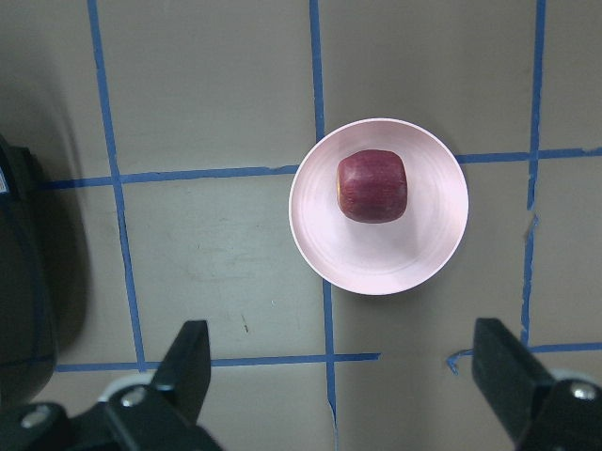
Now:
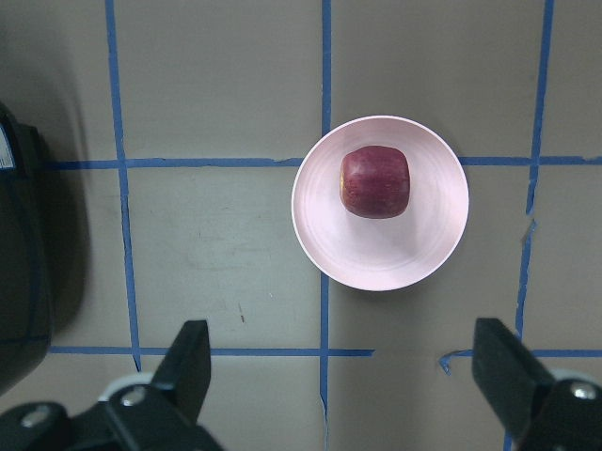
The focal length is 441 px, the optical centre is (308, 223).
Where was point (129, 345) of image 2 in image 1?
[134, 360]
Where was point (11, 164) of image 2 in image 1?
[5, 189]
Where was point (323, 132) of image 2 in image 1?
[317, 138]
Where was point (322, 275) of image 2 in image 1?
[323, 282]
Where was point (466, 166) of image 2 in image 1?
[463, 164]
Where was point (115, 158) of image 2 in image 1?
[109, 174]
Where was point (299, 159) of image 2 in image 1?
[295, 166]
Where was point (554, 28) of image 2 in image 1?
[547, 19]
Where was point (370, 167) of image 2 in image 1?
[365, 173]
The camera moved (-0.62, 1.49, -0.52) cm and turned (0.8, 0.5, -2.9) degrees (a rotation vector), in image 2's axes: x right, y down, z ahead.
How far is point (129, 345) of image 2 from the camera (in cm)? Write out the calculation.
In image 1: (134, 360)
Lens distortion: small
Without the rotation = (134, 360) rotated by (-0.8, -0.5, 2.9) degrees = (122, 358)
Parallax in y = 358 − 345 = 13 px
Pixels from centre = 358 − 223 = 135 px
Depth = (focal length × move down − pixels from centre × move ahead) / parallax = (441 × 1.49 − 135 × (-0.52)) / 13 = (657.09 − (-70.2)) / 13 = 727.29 / 13 = 55.9 cm
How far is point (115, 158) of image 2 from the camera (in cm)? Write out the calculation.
In image 1: (109, 174)
Lens distortion: small
Without the rotation = (109, 174) rotated by (-0.8, -0.5, 2.9) degrees = (107, 170)
Parallax in y = 170 − 158 = 12 px
Pixels from centre = 170 − 223 = -53 px
Depth = (focal length × move down − pixels from centre × move ahead) / parallax = (441 × 1.49 − (-53) × (-0.52)) / 12 = (657.09 − 27.56) / 12 = 629.53 / 12 = 52.5 cm
